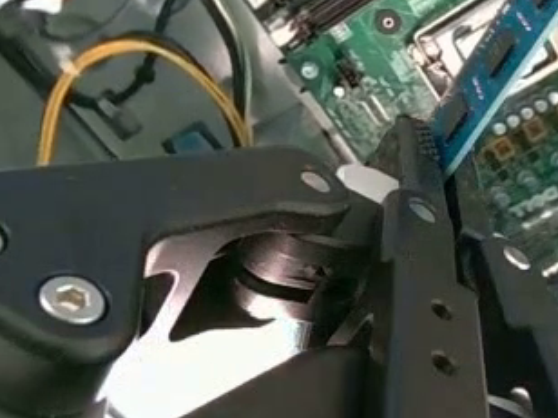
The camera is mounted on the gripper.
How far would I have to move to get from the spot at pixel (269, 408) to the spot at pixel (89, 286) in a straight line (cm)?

2 cm

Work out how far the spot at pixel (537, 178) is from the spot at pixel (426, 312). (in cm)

28 cm

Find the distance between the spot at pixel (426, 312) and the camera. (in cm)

9 cm

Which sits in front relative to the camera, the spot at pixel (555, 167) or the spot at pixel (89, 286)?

The spot at pixel (89, 286)

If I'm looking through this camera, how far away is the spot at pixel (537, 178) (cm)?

35 cm

